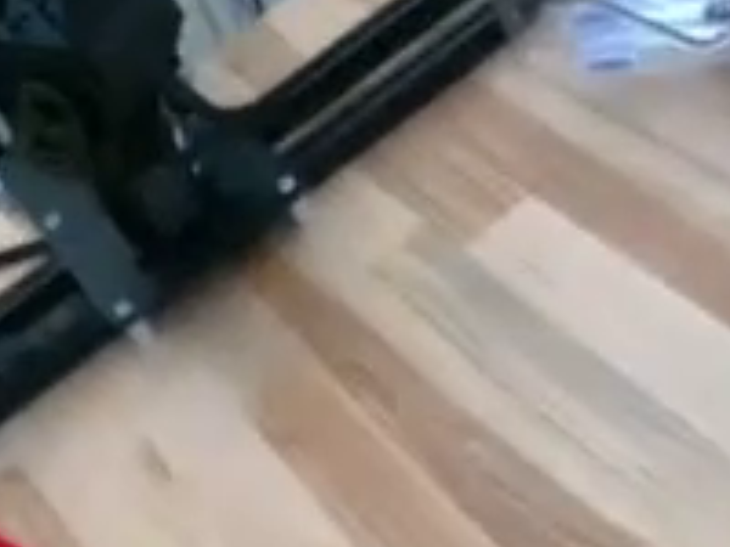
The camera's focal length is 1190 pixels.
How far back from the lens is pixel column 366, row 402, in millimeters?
544
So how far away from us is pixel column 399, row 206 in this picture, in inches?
24.9
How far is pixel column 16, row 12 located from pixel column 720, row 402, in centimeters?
34.0
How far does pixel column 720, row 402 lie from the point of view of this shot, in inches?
18.9
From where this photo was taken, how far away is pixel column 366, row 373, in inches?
21.9
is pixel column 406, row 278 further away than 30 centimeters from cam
yes
